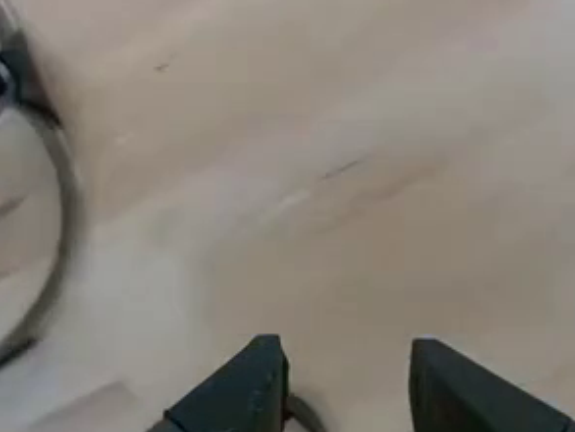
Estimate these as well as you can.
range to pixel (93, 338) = 185 mm.
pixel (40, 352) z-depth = 186 mm.
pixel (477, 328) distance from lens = 175 mm.
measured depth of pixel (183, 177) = 181 mm.
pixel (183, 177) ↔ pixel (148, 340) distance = 48 mm.
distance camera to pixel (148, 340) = 183 mm.
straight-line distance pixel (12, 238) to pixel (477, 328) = 135 mm.
